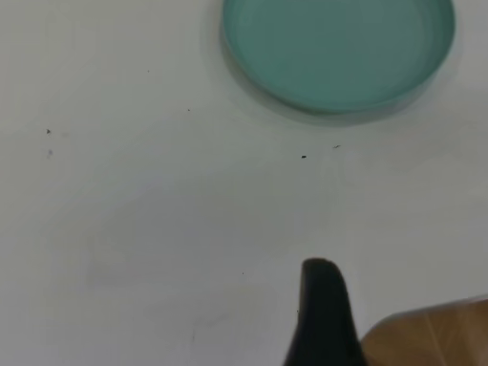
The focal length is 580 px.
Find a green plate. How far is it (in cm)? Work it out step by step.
Pixel: (339, 19)
Edges: (222, 21), (454, 21)
Span in the image = 454 − 222 = 232 px
Physical span ≈ 19.9 cm
Distance = focal length × physical span ÷ span in the image = 580 × 19.9 ÷ 232 = 49.8 cm
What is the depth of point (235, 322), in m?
0.42
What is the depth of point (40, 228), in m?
0.45
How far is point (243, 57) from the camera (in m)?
0.51
